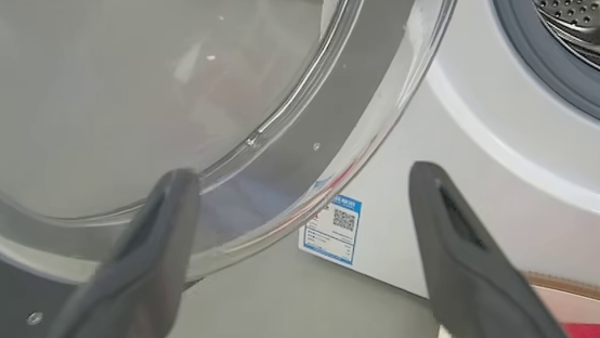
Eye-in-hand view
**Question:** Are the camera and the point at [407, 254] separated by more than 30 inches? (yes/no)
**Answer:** No

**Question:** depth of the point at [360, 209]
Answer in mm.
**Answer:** 579

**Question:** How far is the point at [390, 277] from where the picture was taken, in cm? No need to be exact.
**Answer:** 63

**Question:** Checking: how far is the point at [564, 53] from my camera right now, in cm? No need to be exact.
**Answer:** 40

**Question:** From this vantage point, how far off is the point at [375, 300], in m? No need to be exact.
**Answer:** 0.63

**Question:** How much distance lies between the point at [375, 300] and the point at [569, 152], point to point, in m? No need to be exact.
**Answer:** 0.28

